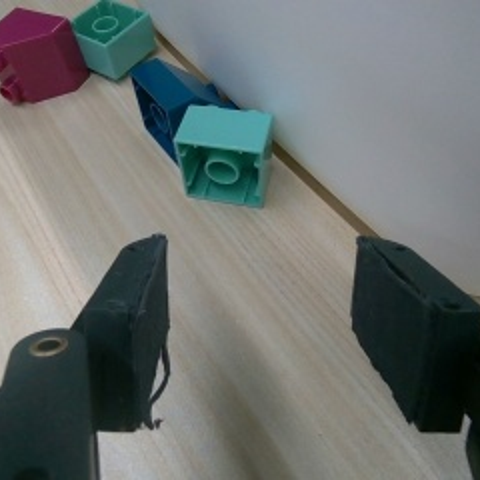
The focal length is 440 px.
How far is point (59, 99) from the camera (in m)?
0.216
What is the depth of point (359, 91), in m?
0.118
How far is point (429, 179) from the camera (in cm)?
11.6
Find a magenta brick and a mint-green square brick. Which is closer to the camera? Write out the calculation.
Magenta brick: pixel (29, 45), depth ~ 19.4 cm
Mint-green square brick: pixel (223, 139), depth ~ 14.9 cm
Depths: 14.9 < 19.4
Answer: mint-green square brick
